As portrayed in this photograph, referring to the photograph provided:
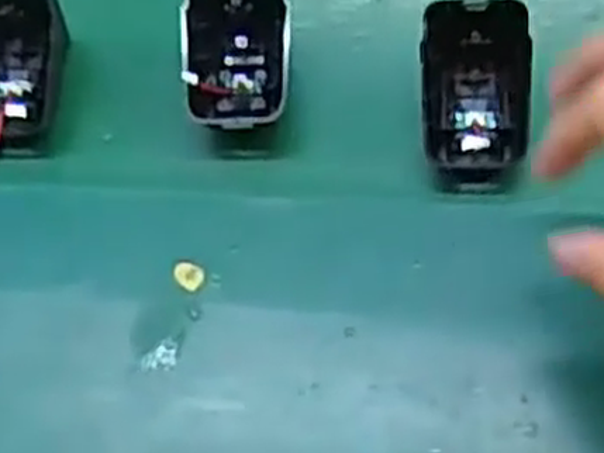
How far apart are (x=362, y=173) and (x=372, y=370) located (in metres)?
0.100

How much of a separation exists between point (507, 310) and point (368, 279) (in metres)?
0.058

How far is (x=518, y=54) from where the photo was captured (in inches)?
16.88

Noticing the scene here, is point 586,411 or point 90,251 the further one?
point 90,251

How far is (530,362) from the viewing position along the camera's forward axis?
1.282 ft

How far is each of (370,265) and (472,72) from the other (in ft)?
0.326

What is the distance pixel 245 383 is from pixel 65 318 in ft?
0.274

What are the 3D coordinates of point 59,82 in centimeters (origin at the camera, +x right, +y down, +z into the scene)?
(-10.8, -6.4, 48.7)

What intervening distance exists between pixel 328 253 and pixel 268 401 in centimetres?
7.0

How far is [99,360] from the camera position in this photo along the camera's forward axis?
42.1cm

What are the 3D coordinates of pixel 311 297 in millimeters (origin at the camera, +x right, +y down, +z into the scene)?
(4, 29, 418)

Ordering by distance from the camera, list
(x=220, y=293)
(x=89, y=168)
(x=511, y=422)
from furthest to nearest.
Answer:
(x=89, y=168) → (x=220, y=293) → (x=511, y=422)

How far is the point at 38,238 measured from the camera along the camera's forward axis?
45.1 cm

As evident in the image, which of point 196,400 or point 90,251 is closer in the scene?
point 196,400

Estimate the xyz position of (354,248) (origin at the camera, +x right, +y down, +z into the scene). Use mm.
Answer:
(22, 9, 432)

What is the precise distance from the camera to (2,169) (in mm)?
469

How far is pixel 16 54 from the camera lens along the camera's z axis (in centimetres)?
49.5

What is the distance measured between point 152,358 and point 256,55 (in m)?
0.147

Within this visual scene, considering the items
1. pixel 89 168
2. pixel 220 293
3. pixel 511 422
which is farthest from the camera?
pixel 89 168

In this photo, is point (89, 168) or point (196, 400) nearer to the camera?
point (196, 400)

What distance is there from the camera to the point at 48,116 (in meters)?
0.476

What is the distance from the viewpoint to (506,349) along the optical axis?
0.396 m

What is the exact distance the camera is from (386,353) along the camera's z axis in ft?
1.317
